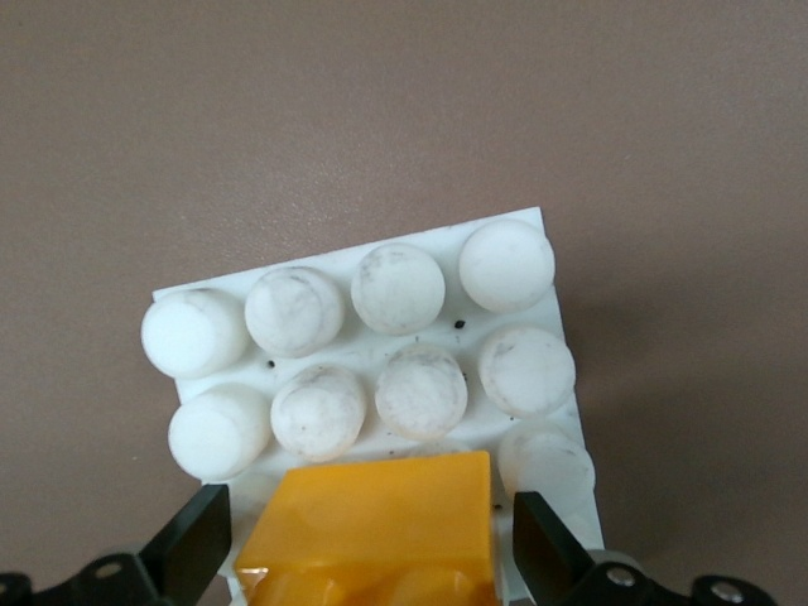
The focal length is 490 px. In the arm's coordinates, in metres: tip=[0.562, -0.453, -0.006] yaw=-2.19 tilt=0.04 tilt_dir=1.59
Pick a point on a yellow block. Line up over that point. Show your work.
Yellow block: pixel (383, 533)
Where the gripper would land: (377, 493)
Gap right in the image ≈ 0.006 m
Gap up in the image ≈ 0.012 m (measured parallel to the ground, though from here the point appears below the landing spot)
Image right, in the arm's axes = (cos(yaw), sin(yaw)) = (cos(-2.19), sin(-2.19)) = (-0.580, -0.814)
Image up, in the arm's axes = (-sin(yaw), cos(yaw)) = (0.814, -0.580)
Move = gap right × image right + gap up × image up = 0.006 × (-0.580, -0.814) + 0.012 × (0.814, -0.580) = (0.006, -0.012) m
New position = tip + move = (0.562, -0.453) + (0.006, -0.012) = (0.568, -0.465) m
Distance to move = √(0.006² + (-0.012)²) = 0.013 m
Lined up before the move (within 0.02 m)? 0.013 < 0.02, so yes
